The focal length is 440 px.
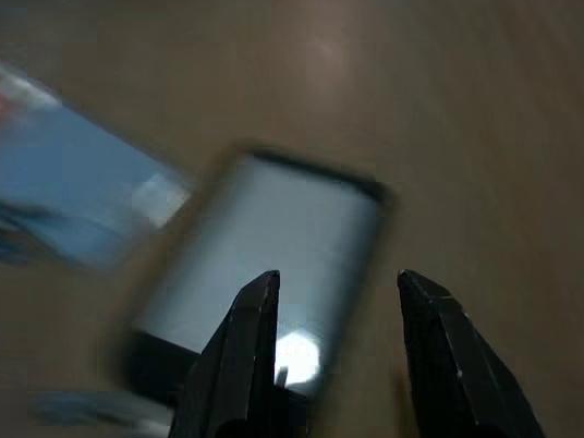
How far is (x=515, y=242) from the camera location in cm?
16.1

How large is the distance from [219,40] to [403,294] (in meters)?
0.192

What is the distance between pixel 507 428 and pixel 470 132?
6.12 inches

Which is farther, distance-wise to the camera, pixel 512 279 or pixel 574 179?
pixel 574 179

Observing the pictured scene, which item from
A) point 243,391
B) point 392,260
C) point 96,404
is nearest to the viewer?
point 243,391

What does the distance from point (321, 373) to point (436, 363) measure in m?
0.059

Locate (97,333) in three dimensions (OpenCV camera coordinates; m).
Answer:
(-0.067, 0.040, 0.152)

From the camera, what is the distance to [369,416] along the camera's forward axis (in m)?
0.129

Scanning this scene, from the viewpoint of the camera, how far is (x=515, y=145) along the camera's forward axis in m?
0.188

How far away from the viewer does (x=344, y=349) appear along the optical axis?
14.2 centimetres

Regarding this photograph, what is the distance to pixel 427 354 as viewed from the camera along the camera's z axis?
0.089 metres

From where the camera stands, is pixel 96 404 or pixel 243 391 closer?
pixel 243 391

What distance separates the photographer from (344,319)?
0.147 metres

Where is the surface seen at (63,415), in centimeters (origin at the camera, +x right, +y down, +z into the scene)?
(-7.1, 6.1, 13.6)

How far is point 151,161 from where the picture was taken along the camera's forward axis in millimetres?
195

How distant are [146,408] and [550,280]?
14.2 centimetres

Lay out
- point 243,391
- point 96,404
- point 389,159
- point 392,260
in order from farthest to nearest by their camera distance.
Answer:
1. point 389,159
2. point 392,260
3. point 96,404
4. point 243,391

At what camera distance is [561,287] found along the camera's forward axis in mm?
149

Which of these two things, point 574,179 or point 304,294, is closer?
point 304,294

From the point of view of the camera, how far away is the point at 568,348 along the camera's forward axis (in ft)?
0.449

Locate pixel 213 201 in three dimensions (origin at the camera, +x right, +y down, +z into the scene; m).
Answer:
(-0.032, -0.007, 0.178)

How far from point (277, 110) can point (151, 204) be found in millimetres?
73

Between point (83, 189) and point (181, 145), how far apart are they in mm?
45
